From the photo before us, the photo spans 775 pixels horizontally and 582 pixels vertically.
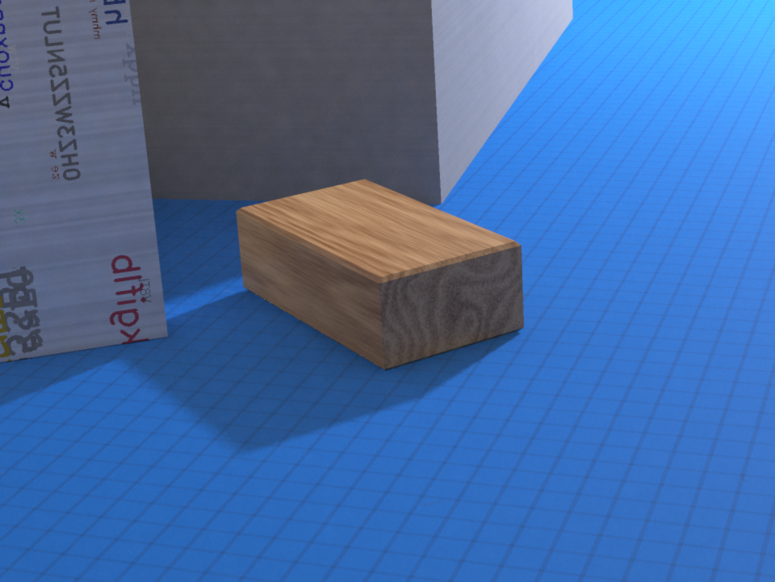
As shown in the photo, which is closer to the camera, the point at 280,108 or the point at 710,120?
the point at 280,108

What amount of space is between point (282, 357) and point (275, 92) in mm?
185

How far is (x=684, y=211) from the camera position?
65.9 centimetres

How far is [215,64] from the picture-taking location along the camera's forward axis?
0.69 metres

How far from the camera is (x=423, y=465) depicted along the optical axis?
0.46 m

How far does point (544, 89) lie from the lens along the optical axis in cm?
87.1

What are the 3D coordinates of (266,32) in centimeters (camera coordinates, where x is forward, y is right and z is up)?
(68.0, -5.1, 10.9)

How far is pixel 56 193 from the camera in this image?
0.53 metres

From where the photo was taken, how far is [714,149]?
742 mm

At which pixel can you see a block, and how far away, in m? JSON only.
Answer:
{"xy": [382, 272], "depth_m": 0.515}

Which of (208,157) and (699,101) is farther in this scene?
(699,101)

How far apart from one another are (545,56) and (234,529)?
57.1 cm

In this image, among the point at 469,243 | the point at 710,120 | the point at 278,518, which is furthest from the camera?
the point at 710,120

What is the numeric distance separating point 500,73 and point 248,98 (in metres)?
0.17

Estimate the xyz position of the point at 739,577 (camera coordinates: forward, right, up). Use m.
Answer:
(0.390, 0.086, -0.070)

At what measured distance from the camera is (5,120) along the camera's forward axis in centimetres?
52.1

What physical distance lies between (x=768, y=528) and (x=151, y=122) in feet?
1.26

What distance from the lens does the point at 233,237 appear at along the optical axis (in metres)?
0.66
